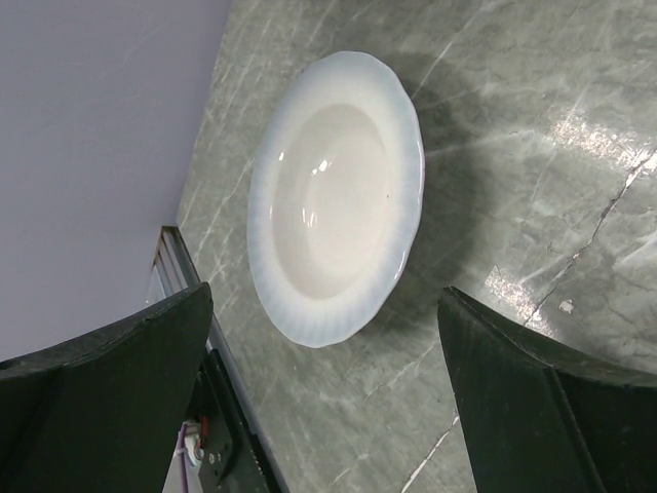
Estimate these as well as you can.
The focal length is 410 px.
Taking depth into account, the spot at (134, 163) and the spot at (553, 282) are 571 mm apart.
The photo places the spot at (134, 163) at a depth of 575 mm.
When the spot at (258, 69) and the spot at (553, 282) are compared by camera distance, the farther is the spot at (258, 69).
